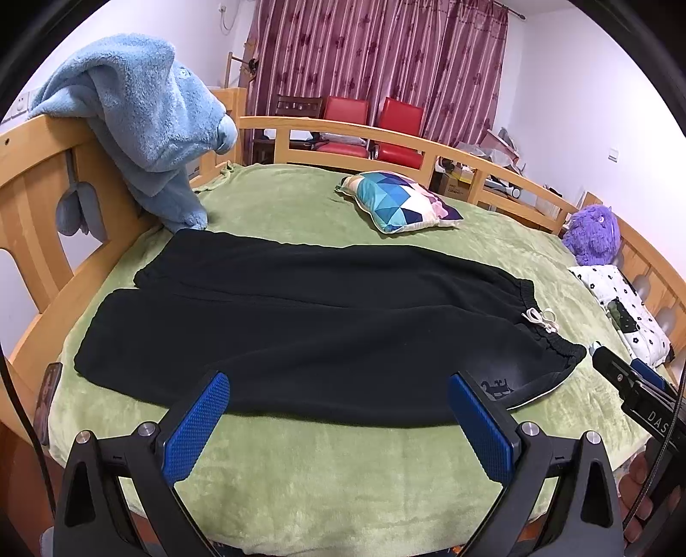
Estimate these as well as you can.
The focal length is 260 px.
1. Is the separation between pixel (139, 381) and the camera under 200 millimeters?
No
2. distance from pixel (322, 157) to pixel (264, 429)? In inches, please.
42.5 inches
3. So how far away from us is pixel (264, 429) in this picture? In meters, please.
0.276 meters
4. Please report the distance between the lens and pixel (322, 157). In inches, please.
40.8 inches
